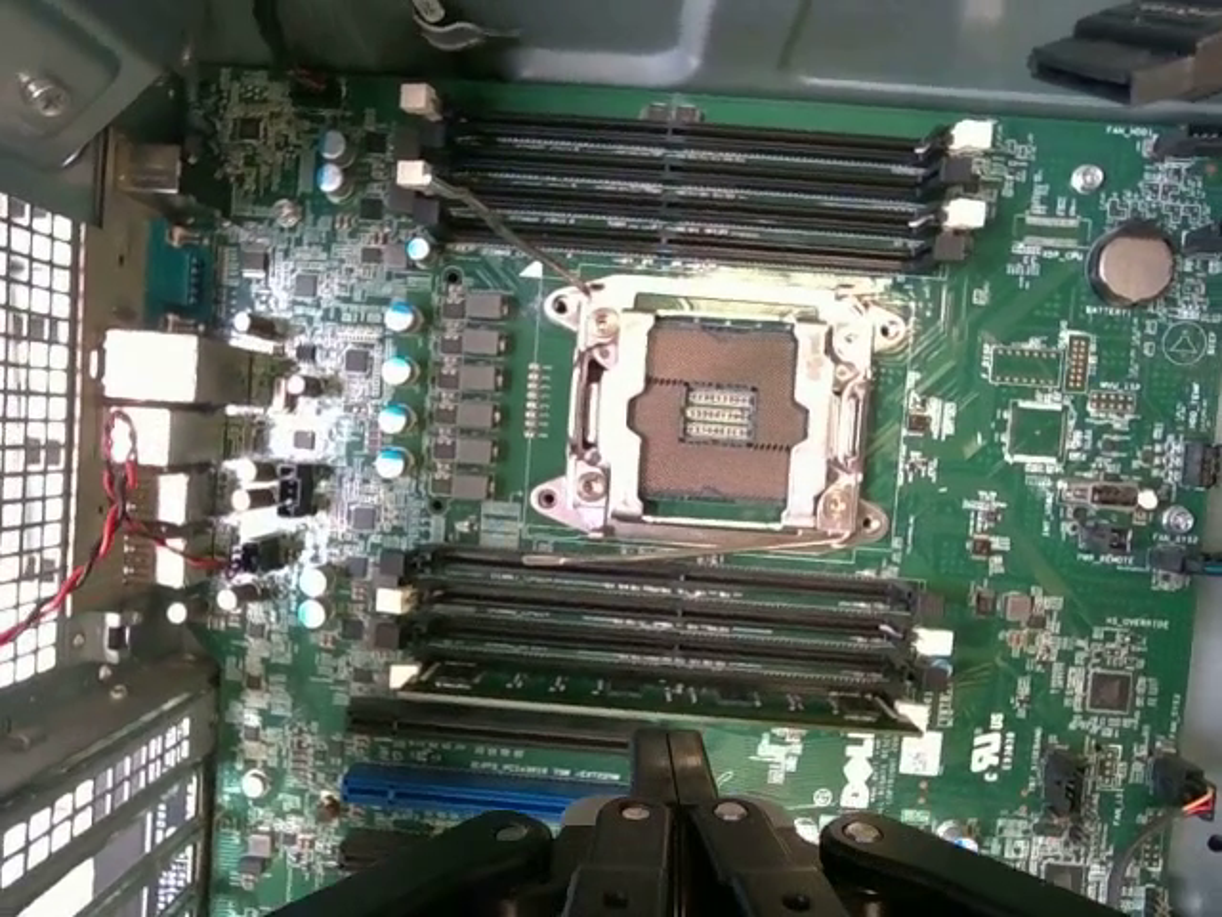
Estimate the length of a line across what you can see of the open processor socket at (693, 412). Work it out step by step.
Actual span: about 8.4 cm
Edges: (570, 403), (865, 425)
Span in pixels = sqrt((865 - 570)^2 + (425 - 403)^2) = 296 px
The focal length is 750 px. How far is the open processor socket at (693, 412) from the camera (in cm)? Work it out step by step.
Depth = focal length * actual span / span in pixels = 750 * 8.4 / 296 = 21.3 cm
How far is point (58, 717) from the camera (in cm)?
18.3
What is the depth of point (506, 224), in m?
0.214
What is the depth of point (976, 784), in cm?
22.2
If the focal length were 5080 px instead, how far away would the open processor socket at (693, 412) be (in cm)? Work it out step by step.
Depth = focal length * actual span / span in pixels = 5080 * 8.4 / 296 = 144.2 cm
